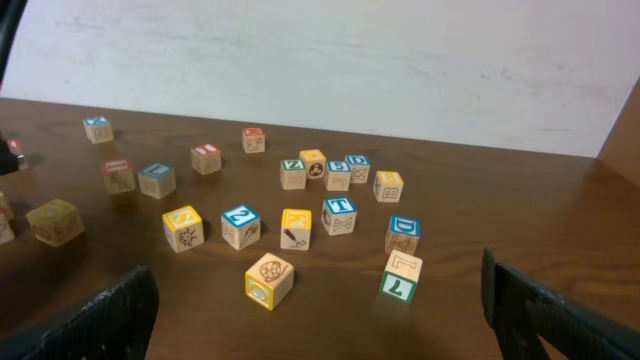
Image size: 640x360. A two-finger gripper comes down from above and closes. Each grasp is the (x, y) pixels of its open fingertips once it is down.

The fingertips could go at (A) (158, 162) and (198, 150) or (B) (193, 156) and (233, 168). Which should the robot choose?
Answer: B

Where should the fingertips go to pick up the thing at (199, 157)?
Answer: [[187, 172], [227, 159]]

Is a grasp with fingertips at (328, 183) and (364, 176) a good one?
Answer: No

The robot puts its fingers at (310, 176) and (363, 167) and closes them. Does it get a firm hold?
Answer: No

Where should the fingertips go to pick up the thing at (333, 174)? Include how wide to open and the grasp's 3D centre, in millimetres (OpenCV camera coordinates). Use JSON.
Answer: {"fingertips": [[320, 186], [370, 173]], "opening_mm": 87, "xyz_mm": [41, 2, 456]}

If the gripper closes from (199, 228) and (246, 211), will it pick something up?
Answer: No

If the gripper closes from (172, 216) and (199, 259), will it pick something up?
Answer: Yes

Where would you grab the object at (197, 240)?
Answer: [[157, 247], [208, 227]]

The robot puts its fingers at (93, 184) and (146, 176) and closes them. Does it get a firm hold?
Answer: Yes

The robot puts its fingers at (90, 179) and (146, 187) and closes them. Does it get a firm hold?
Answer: No

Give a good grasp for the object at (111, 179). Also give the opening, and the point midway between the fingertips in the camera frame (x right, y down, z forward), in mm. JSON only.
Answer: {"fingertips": [[86, 196], [152, 174]], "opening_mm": 77, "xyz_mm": [-238, 7, 393]}

